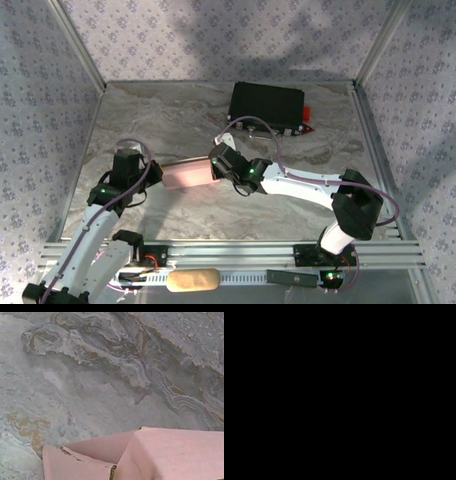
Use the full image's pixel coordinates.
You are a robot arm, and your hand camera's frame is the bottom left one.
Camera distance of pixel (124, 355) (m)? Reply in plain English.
0.254 m or so.
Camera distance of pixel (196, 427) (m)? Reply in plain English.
0.270 m or so.
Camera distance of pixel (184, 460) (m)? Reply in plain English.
0.096 m or so.
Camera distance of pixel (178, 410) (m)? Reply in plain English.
0.266 m or so.
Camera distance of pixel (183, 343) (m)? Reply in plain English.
0.277 m or so.
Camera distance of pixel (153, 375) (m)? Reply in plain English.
0.261 m or so.
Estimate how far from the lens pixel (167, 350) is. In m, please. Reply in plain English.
I'd say 0.270 m.
